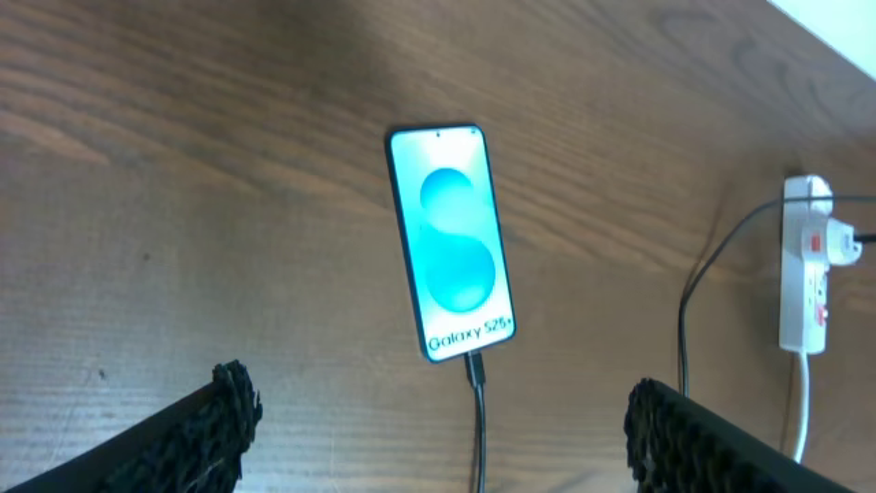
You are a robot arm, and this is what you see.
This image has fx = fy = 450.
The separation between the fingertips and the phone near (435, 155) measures 23.0 cm.
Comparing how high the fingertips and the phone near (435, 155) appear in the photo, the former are lower.
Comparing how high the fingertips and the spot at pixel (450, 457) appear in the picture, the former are higher.
